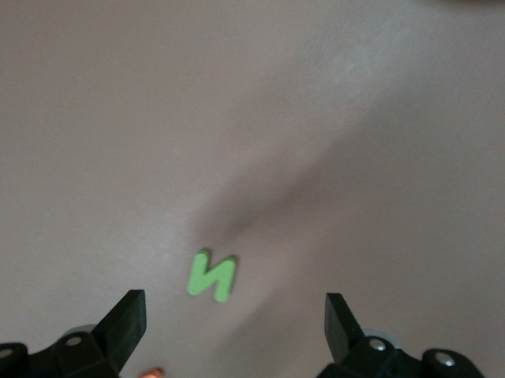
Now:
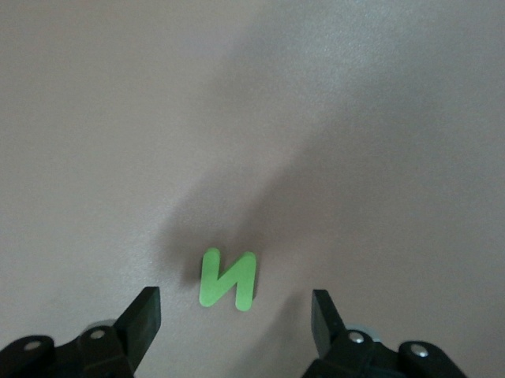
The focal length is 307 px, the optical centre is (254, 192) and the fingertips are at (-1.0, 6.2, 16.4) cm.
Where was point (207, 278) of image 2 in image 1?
[195, 273]
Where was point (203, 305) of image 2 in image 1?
[189, 293]
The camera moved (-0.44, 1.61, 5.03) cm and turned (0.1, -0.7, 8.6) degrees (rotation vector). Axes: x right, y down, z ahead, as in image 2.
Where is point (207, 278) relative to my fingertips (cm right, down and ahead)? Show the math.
Match in image 1: (195, 273)
Lens distortion: small
Without the rotation = (195, 273) rotated by (-0.1, 0.7, -8.6) degrees = (212, 281)
Parallax in x = 212 - 207 = 5 px, too small to triangulate
Estimated depth ≈ 17.1 cm
Right of the camera = (x - centre x) * depth / focal length = (207 - 254) * 17.1 / 307 = -2.6 cm
Down from the camera = (y - centre y) * depth / focal length = (278 - 192) * 17.1 / 307 = 4.8 cm
Offset = (right, down, depth) - fingertips = (-2.6, 4.8, 17.1) - (-1.0, 6.2, 16.4) = (-1.6, -1.4, 0.7) cm
If I closed now, would that point be between the fingertips? maybe
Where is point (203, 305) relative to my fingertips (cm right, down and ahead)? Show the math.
Match in image 1: (189, 293)
Lens distortion: small
Without the rotation = (189, 293) rotated by (-0.1, 0.7, -8.6) degrees = (209, 302)
Parallax in x = 209 - 203 = 6 px, too small to triangulate
Estimated depth ≈ 17.3 cm
Right of the camera = (x - centre x) * depth / focal length = (203 - 254) * 17.3 / 307 = -2.9 cm
Down from the camera = (y - centre y) * depth / focal length = (305 - 192) * 17.3 / 307 = 6.4 cm
Offset = (right, down, depth) - fingertips = (-2.9, 6.4, 17.3) - (-1.0, 6.2, 16.4) = (-1.9, 0.2, 0.9) cm
If I closed now, would that point be between the fingertips? maybe
